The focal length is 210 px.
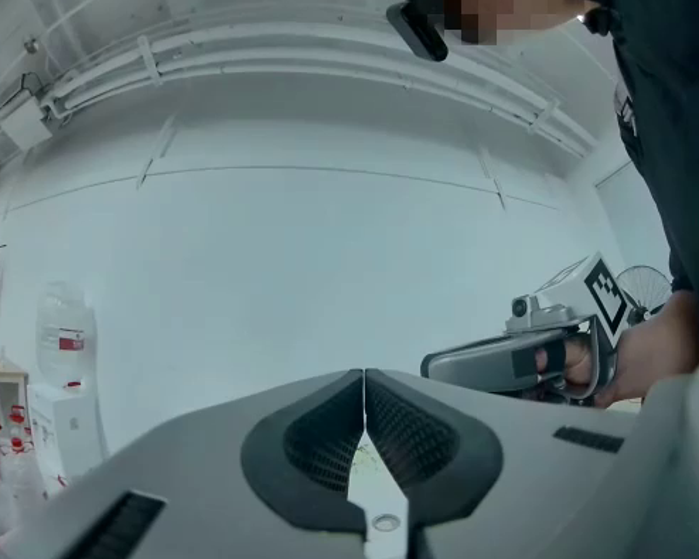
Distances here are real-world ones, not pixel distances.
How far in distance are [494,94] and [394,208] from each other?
1.155m

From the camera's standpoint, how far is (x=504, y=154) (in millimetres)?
1409

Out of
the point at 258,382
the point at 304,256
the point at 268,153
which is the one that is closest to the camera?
the point at 258,382

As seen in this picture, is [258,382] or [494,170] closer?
[258,382]

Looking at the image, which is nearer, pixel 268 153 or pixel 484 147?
pixel 268 153

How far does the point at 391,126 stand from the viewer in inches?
51.78

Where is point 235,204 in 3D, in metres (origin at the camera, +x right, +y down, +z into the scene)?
(-0.588, -0.379, 0.996)

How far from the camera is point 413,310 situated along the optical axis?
0.951 meters

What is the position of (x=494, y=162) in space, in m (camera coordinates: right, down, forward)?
(1.154, -0.941, 1.353)

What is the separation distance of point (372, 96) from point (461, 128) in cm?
80.0

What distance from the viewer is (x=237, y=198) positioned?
1.005 meters

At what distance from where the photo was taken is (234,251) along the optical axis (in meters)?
0.938

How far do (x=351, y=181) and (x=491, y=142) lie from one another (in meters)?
1.440

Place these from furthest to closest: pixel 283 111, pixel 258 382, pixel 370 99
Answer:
1. pixel 370 99
2. pixel 283 111
3. pixel 258 382

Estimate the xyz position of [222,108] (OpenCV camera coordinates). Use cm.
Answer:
(-97.9, -127.5, 121.7)

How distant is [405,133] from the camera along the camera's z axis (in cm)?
131.0

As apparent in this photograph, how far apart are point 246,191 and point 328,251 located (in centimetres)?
55.5

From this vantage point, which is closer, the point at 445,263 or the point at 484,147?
the point at 445,263

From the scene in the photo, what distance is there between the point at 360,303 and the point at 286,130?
119.8cm

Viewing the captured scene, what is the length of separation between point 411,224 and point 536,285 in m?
0.930

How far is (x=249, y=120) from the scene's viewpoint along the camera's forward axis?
1.197 meters

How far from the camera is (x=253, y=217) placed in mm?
988

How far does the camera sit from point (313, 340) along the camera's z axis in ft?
2.870
